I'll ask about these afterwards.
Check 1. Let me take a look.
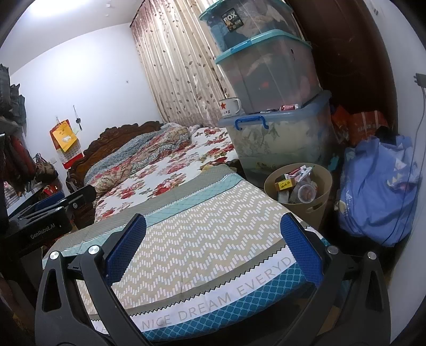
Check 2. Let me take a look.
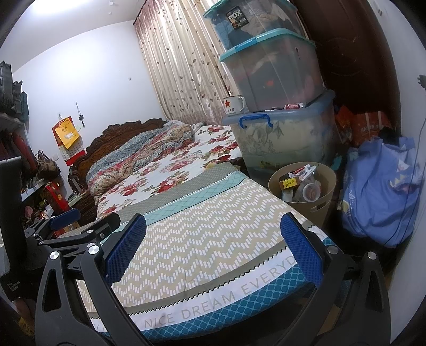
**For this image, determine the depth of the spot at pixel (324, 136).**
Around 58.8 cm.

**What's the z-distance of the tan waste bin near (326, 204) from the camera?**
Approximately 36.2 cm.

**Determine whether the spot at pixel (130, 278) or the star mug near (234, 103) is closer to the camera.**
The spot at pixel (130, 278).

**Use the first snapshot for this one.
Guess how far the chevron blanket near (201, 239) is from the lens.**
36.0 cm or so.

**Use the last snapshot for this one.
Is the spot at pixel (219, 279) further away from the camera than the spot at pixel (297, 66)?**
nope

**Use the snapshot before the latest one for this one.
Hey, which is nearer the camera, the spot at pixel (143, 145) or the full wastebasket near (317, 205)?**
That's the full wastebasket near (317, 205).

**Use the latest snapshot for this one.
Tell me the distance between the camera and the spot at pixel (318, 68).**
Its depth is about 62.6 cm.

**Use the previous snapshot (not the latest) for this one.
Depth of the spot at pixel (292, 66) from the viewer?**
Maybe 45.5 cm.

